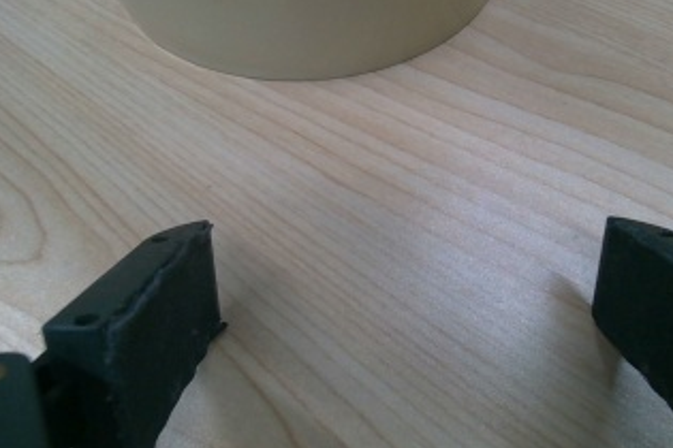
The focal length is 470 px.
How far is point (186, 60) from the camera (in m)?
0.137
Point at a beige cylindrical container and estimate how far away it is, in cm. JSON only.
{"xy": [274, 16], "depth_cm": 11.4}
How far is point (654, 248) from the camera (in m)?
0.074
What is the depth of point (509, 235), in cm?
11.0
